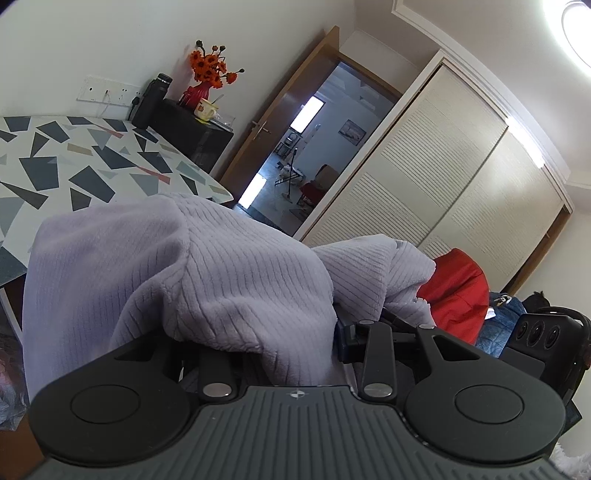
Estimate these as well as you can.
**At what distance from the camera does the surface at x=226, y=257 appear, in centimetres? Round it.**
Somewhere near 9cm.

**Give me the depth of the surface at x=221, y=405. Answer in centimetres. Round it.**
Around 5cm.

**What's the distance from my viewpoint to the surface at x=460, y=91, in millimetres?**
Maybe 1579mm.

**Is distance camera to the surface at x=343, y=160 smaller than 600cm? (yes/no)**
yes

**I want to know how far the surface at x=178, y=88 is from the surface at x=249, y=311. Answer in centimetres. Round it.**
126cm

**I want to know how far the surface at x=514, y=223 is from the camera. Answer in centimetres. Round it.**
170cm from the camera.

